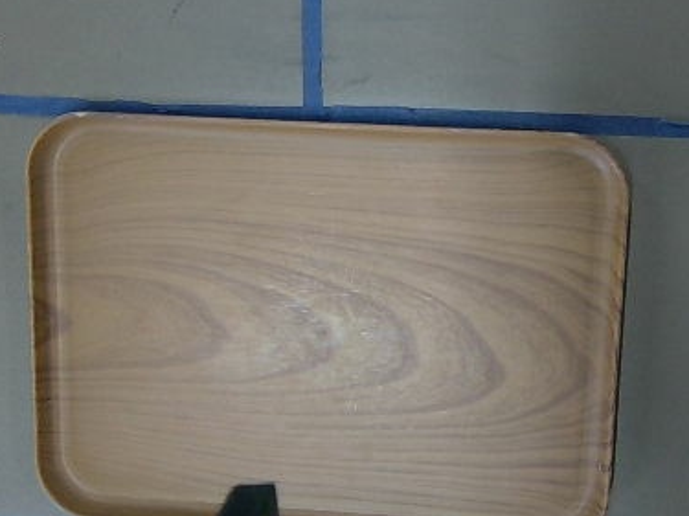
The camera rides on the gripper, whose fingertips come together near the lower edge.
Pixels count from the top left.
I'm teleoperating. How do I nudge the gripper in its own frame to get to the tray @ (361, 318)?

Left 7.1 cm, down 4.0 cm, forward 29.1 cm.

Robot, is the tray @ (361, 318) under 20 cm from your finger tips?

Nope.

